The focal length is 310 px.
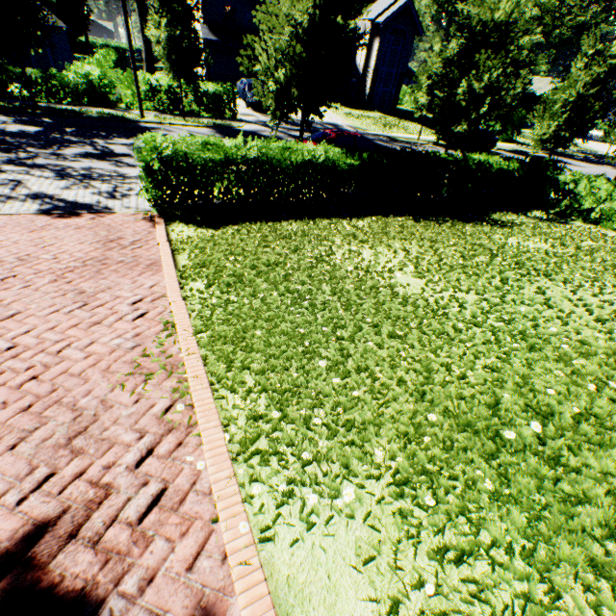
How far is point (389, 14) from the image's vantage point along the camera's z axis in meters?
28.3

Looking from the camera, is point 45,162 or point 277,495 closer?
point 277,495

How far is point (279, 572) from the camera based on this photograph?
2.03 metres

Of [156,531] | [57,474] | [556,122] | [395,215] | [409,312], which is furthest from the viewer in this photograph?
[556,122]

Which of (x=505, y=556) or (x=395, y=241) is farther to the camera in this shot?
(x=395, y=241)

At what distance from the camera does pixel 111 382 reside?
3201mm

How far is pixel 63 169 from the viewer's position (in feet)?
31.8

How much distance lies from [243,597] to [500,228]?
36.3ft

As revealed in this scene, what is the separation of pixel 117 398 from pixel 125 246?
4.22 m

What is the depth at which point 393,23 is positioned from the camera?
2936 centimetres

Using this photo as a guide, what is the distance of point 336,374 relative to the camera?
344cm

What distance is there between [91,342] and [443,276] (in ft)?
19.4

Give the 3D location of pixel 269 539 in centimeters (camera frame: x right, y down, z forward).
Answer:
(-27, 159, 212)

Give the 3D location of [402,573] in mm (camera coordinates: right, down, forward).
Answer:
(632, 1767, 2053)

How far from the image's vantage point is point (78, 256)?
5652 mm

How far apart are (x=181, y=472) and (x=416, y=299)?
4.24 metres

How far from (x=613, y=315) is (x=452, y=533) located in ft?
16.5

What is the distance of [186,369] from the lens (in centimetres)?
339

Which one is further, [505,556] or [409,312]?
[409,312]

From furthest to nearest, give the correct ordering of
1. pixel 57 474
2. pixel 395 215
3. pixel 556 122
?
pixel 556 122 → pixel 395 215 → pixel 57 474

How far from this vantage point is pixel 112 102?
19.4 meters

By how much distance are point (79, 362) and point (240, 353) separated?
1.74 m

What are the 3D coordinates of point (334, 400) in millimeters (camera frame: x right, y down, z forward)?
(273, 959, 3182)
